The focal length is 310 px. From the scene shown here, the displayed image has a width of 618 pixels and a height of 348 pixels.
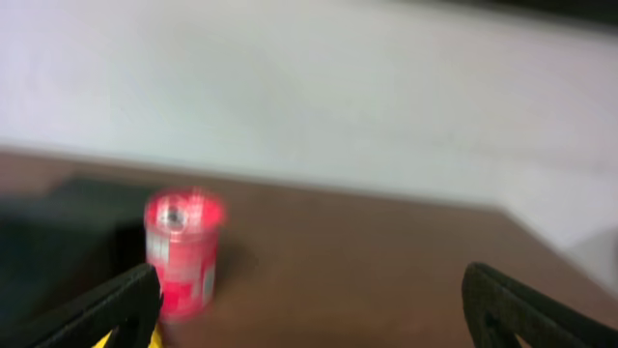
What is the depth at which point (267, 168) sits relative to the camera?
0.64 metres

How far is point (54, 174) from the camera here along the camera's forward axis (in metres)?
0.51

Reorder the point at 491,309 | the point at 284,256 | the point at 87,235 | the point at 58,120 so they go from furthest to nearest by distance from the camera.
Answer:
1. the point at 58,120
2. the point at 284,256
3. the point at 87,235
4. the point at 491,309

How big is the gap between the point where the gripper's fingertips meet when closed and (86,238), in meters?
0.28

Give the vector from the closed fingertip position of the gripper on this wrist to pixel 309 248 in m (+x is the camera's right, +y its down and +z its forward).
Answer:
(0.005, 0.075, 0.355)

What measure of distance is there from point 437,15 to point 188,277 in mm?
569

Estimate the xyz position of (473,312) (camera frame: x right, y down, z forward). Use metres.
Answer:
(0.048, 0.040, 0.090)

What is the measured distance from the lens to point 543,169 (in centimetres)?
67.0

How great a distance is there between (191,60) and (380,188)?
0.45 m

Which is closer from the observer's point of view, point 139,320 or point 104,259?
point 139,320

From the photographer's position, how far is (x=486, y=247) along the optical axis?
1.752 ft

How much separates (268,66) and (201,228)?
37.0 cm

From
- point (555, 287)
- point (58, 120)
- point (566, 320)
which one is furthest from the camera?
point (58, 120)

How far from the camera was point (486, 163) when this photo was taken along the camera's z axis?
659mm

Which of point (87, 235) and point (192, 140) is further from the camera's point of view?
point (192, 140)

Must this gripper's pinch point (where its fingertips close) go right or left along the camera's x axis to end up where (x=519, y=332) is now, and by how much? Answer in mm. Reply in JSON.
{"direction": "right", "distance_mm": 49}

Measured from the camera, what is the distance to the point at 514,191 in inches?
27.04

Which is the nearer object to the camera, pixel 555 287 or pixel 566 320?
pixel 566 320

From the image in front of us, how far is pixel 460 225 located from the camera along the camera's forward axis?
0.59m

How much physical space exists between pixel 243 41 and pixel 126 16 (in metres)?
0.20

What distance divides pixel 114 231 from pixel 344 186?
44.4 centimetres

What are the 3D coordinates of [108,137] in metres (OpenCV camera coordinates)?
(-0.378, -0.067, 0.595)

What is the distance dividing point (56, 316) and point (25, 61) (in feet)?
2.25

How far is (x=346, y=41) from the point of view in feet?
1.83

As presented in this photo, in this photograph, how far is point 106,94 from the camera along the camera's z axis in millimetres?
567

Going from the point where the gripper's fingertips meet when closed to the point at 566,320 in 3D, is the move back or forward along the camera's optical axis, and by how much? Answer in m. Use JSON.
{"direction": "back", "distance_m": 0.034}

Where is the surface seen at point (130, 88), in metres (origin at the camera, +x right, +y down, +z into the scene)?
(-0.319, -0.153, 0.566)
